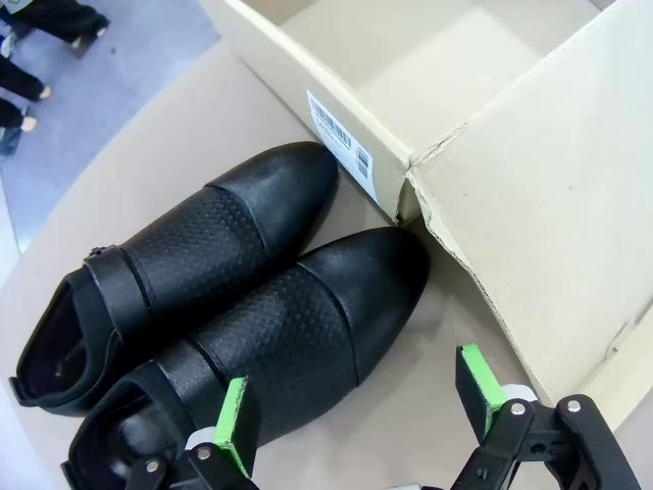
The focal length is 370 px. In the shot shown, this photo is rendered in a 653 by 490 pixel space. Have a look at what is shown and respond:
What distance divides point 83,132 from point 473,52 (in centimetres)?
175.5

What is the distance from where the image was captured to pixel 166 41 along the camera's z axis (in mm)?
1342

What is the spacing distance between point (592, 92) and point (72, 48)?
93.68 inches

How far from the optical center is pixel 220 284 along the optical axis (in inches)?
8.14

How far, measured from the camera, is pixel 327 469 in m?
0.24

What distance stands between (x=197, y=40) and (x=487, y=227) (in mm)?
1645

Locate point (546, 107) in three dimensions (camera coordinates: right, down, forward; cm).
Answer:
(9.7, -7.2, 13.9)

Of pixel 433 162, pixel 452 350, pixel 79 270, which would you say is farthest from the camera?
pixel 452 350

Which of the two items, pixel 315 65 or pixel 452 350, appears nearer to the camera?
pixel 315 65

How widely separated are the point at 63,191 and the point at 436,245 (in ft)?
5.71

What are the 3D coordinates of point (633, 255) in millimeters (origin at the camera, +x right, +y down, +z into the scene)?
(201, -6, 191)

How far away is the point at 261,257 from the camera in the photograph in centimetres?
21.8

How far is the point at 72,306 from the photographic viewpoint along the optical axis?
0.18 m

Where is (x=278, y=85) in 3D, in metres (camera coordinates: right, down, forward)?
(-0.039, -0.125, 0.234)

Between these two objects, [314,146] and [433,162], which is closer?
[433,162]

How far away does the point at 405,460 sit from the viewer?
232mm

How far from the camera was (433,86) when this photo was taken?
0.26 m

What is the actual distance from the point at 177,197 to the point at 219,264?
0.351 ft

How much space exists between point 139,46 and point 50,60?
809 mm

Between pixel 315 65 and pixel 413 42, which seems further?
pixel 413 42

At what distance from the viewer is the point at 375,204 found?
0.25 meters

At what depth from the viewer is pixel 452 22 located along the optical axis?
260 millimetres

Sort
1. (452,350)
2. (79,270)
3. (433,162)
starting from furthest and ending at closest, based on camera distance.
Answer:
1. (452,350)
2. (79,270)
3. (433,162)
